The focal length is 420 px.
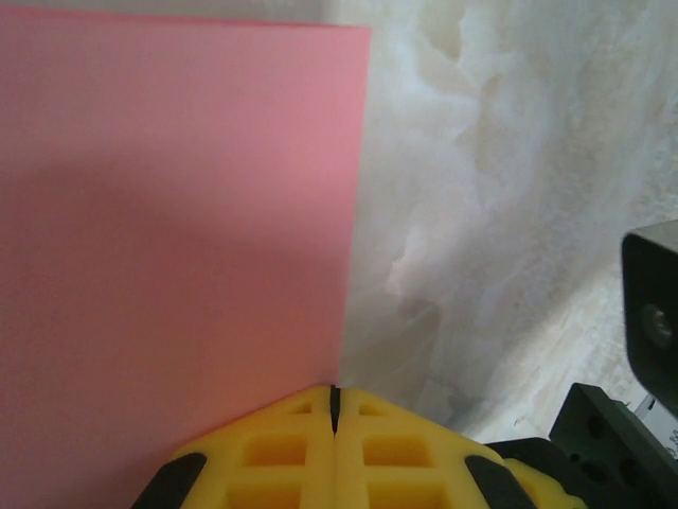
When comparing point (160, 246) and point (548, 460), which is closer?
point (160, 246)

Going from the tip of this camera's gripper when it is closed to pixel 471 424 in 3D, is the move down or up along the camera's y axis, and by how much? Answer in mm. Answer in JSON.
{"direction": "down", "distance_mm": 32}

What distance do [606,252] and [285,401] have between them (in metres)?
0.187

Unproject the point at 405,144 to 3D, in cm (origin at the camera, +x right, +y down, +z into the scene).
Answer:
(1.5, -2.3, 8.4)

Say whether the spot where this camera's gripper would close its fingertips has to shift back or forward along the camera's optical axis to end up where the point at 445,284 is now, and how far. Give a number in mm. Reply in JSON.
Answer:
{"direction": "forward", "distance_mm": 19}

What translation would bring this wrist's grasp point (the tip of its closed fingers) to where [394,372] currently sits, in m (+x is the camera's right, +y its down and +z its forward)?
(0.016, -0.003, 0.019)

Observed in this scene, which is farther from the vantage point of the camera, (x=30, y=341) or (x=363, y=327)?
(x=363, y=327)

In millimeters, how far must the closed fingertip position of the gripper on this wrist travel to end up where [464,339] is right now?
58

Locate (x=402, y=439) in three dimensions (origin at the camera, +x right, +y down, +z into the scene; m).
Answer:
(0.012, 0.031, 0.071)

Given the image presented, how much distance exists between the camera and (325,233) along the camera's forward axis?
0.256 ft

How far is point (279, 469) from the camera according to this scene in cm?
6.1

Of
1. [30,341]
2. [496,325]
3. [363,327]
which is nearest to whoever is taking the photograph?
[30,341]

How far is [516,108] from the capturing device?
106 mm

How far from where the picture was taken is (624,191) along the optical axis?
7.28 inches

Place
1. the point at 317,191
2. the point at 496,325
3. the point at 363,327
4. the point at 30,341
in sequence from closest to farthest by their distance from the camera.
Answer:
1. the point at 30,341
2. the point at 317,191
3. the point at 363,327
4. the point at 496,325

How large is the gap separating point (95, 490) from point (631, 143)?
210 mm

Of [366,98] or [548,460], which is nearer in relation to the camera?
[366,98]

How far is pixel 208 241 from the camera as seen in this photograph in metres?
0.063

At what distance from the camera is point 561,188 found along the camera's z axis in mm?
140

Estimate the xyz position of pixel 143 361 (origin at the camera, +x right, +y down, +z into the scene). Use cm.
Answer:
(-2.9, 1.6, 6.3)

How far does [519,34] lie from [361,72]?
0.050 m

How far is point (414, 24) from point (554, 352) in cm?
18.1

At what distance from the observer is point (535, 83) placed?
10.7 centimetres

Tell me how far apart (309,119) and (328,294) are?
0.035m

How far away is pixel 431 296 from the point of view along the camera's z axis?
0.111 meters

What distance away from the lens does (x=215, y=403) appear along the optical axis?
75 millimetres
